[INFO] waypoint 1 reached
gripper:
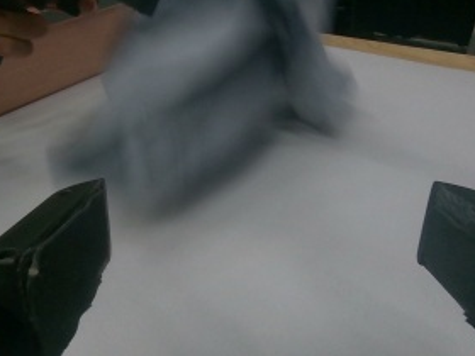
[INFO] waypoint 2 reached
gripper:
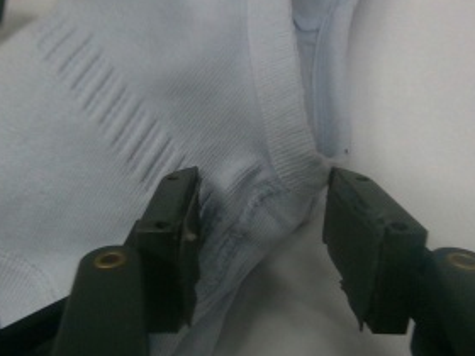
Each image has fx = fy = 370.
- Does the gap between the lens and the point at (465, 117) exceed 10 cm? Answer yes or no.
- Yes
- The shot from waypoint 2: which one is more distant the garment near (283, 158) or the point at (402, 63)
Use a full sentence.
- For the garment near (283, 158) versus the point at (402, 63), the deeper object is the point at (402, 63).
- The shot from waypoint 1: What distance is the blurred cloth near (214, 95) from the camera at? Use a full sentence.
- The blurred cloth near (214, 95) lies at roughly 28.0 cm from the camera.
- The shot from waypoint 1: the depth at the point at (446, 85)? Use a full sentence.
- From where the picture was taken, the point at (446, 85) is about 36.6 cm away.
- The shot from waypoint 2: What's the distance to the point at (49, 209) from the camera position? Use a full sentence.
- Along the camera's viewing axis, the point at (49, 209) is 12.9 cm out.
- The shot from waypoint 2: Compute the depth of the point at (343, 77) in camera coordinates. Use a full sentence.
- From where the picture was taken, the point at (343, 77) is about 15.0 cm away.
